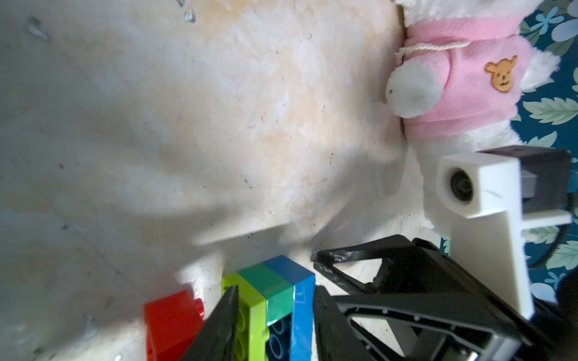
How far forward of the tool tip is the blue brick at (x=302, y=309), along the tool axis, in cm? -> 1.2 cm.
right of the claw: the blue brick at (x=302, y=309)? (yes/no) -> Yes.
